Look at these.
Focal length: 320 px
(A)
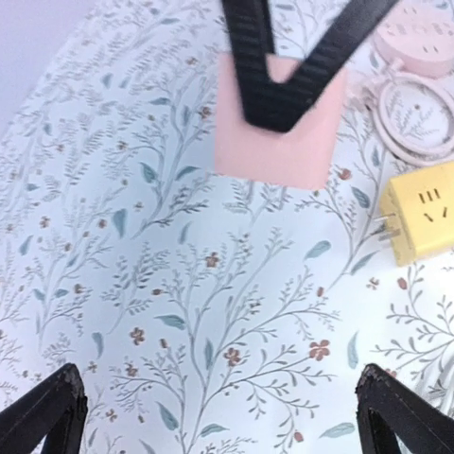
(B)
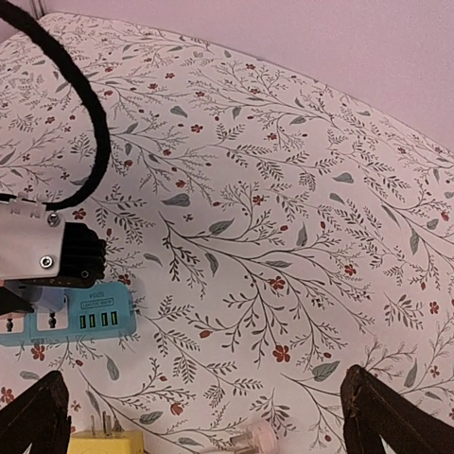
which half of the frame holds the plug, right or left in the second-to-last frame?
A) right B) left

A

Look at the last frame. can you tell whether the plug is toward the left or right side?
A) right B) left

B

